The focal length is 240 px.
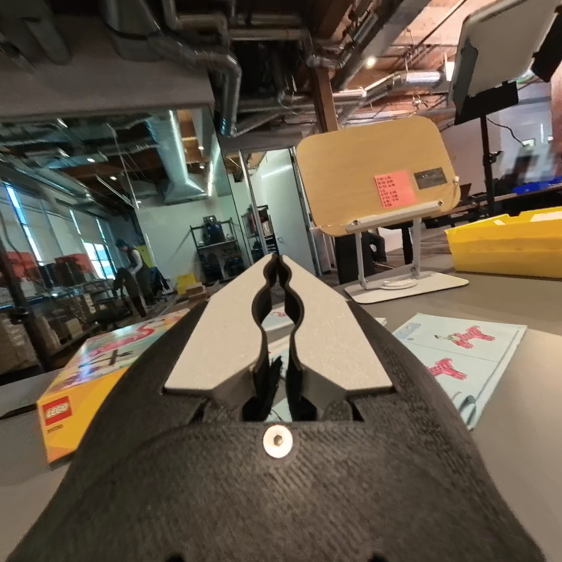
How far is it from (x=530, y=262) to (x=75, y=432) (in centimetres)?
71.3

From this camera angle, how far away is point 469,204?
2280mm

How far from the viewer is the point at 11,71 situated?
2.004 meters

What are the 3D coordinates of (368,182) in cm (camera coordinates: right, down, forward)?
(19.1, -21.6, 51.8)

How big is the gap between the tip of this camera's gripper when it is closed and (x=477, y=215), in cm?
295.6

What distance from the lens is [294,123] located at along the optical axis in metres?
4.051

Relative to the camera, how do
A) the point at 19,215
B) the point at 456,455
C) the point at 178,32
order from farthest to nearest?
the point at 19,215 > the point at 178,32 > the point at 456,455

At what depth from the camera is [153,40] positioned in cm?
207.6

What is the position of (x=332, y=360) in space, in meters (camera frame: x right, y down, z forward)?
(0.016, 0.024, 0.072)

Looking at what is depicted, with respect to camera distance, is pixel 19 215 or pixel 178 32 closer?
pixel 178 32

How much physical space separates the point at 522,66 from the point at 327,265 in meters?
3.876

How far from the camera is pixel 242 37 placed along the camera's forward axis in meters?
2.316

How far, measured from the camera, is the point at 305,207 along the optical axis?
4.385 metres

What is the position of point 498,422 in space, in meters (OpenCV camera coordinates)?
(0.164, 0.106, 0.178)

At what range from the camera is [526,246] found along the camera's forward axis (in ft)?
1.399

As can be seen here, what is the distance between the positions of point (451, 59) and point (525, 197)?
305.2 centimetres

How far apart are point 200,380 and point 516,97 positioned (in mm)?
1256

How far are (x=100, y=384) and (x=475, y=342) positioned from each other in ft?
1.408

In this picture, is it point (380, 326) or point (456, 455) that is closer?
point (456, 455)

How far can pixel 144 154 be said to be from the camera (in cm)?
470.7

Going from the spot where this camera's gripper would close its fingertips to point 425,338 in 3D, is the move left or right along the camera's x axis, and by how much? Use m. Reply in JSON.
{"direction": "right", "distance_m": 0.190}

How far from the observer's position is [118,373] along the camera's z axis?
0.875ft

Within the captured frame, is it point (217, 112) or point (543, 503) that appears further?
point (217, 112)

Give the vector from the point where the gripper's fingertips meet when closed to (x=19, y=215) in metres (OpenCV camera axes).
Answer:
(-4.504, -1.118, 3.912)

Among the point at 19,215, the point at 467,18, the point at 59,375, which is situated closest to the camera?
the point at 59,375

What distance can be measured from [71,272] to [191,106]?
3396 mm

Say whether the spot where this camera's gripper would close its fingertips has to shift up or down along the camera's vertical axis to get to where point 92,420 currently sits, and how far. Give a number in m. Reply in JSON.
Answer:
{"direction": "down", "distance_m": 0.049}
